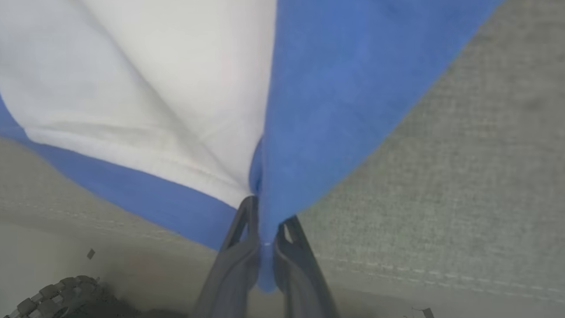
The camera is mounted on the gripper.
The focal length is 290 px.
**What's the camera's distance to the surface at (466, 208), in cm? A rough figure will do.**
About 12 cm.

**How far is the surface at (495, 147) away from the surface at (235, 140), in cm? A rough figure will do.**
About 10 cm.

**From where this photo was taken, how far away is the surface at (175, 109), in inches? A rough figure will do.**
About 5 in.

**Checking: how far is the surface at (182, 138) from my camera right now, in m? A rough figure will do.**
About 0.12 m.

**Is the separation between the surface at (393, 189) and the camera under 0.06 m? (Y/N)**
N.

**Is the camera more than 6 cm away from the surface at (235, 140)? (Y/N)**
Y.

